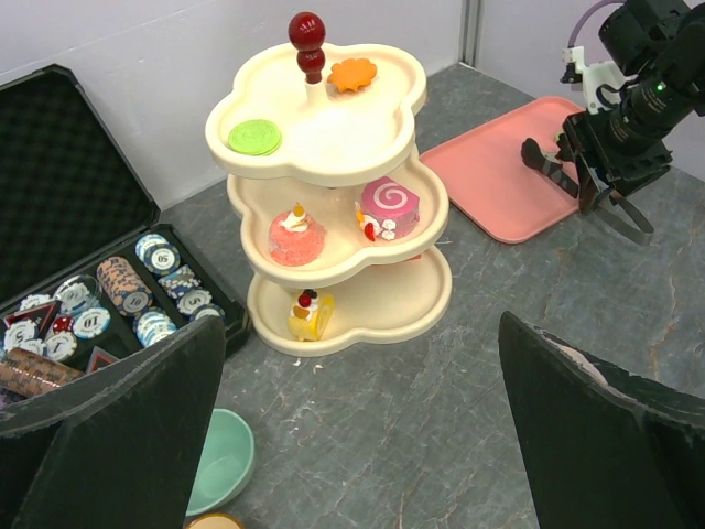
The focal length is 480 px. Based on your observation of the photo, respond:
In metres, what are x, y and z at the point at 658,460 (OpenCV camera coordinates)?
(0.044, 0.028, 0.067)

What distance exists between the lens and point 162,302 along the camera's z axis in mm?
550

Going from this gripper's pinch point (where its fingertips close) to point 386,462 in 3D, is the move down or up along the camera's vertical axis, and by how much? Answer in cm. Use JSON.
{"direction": "down", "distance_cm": 17.2}

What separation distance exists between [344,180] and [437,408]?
0.260 m

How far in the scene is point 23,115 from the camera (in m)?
0.540

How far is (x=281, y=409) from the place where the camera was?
0.503 meters

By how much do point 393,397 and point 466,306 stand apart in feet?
0.467

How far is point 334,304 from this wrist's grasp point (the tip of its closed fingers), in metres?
0.417

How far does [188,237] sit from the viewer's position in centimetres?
68.1

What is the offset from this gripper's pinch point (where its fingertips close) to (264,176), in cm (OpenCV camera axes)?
(-7.2, -8.9, 23.6)

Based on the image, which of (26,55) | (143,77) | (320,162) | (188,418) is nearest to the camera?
(188,418)

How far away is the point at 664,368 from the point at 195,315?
20.05 inches

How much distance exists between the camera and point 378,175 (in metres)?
0.375

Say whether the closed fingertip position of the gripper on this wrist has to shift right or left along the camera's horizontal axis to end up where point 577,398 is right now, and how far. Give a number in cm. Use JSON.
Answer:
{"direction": "right", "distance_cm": 4.2}

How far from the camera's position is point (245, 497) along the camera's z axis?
451 millimetres

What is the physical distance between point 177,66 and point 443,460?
592mm

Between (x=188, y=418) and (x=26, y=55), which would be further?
(x=26, y=55)

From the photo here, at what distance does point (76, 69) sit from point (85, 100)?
0.180ft

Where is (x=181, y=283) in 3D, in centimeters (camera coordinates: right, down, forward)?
(-20.0, 2.3, 56.2)

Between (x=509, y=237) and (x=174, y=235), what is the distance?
433mm

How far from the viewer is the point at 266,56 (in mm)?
465

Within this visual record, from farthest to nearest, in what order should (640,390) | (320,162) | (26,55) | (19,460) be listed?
(26,55), (320,162), (640,390), (19,460)

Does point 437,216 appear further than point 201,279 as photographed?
No

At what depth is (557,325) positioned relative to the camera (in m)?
0.532

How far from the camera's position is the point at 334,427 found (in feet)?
1.593

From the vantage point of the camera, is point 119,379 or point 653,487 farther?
point 119,379

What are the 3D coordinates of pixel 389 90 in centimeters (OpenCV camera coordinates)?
(3.3, -15.6, 42.7)
